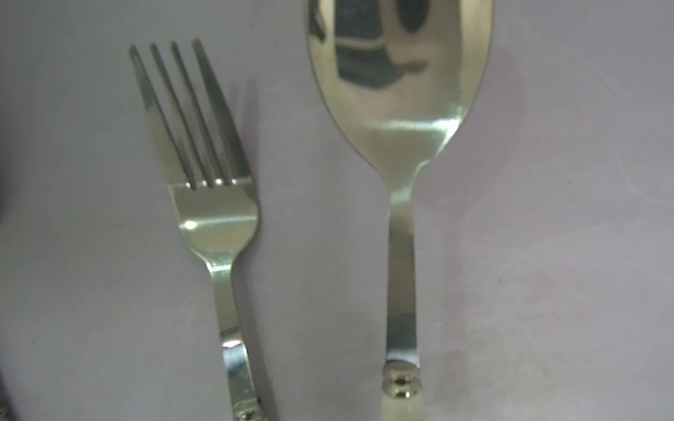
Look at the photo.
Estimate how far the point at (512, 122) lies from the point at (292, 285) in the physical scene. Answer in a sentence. I'd say 8.1 cm.
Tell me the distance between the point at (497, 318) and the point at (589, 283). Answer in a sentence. I'd say 3.1 cm.
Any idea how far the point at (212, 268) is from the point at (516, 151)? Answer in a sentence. The distance is about 9.6 cm.
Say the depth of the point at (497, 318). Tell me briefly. Estimated at 11.2 cm.
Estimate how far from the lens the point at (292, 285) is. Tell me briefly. Around 11.9 cm.
